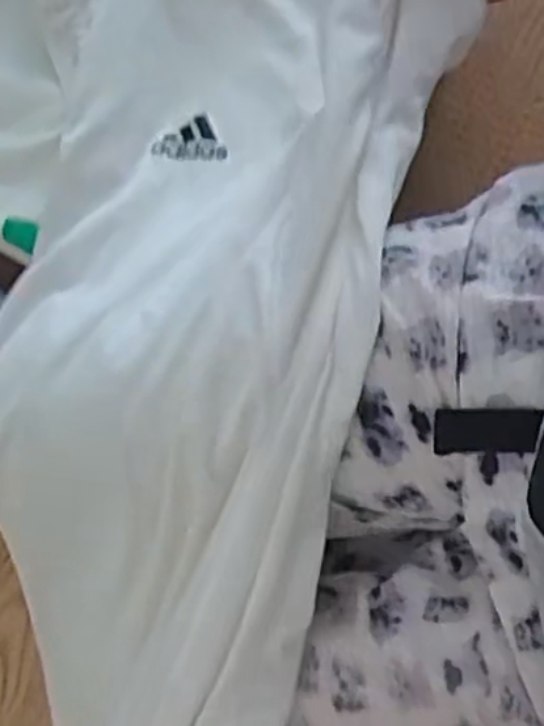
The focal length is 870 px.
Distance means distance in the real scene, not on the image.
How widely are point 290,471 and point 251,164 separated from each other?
218mm

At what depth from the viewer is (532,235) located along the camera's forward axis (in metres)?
0.469

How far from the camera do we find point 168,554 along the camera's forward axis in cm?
47.9

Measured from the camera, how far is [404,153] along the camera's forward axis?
51.6cm

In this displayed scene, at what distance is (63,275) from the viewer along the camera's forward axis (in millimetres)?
542

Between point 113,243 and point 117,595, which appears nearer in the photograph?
point 117,595

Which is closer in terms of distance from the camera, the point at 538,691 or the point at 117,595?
the point at 538,691

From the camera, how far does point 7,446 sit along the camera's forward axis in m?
0.495

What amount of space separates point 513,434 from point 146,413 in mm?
197

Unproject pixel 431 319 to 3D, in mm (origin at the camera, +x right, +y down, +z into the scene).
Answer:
(86, -23, 463)

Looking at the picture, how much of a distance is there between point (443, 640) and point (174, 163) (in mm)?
341

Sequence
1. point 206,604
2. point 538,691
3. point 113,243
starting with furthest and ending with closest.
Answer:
point 113,243 > point 206,604 > point 538,691

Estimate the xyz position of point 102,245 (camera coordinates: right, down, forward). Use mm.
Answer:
(-102, -70, 550)

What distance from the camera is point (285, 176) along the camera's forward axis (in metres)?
0.479

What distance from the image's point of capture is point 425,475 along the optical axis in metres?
0.476

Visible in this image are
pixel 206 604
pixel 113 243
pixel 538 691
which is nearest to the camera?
pixel 538 691

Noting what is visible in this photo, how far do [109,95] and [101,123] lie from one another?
0.019 metres

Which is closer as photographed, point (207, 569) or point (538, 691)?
point (538, 691)

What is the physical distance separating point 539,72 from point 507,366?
29.8cm

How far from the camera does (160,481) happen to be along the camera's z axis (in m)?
0.477

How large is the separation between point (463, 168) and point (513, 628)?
13.58 inches

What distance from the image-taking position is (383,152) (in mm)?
506

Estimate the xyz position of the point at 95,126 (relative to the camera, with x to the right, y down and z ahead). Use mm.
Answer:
(-111, -148, 576)
